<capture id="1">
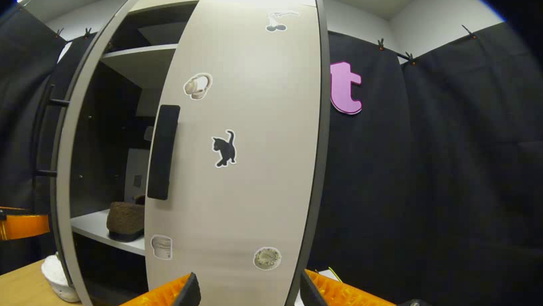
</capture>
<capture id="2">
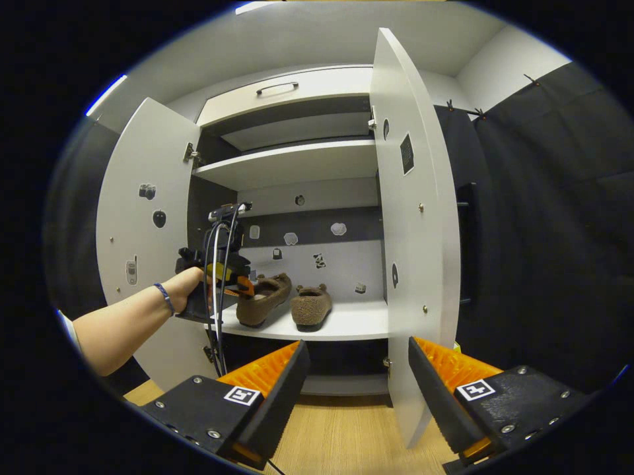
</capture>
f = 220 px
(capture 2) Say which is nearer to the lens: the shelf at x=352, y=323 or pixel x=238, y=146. the shelf at x=352, y=323
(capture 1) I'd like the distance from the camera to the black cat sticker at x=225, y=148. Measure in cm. 30.0 centimetres
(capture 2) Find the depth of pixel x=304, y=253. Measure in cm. 72.2 centimetres
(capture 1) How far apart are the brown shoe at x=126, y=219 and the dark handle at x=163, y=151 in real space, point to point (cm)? 22.6 centimetres
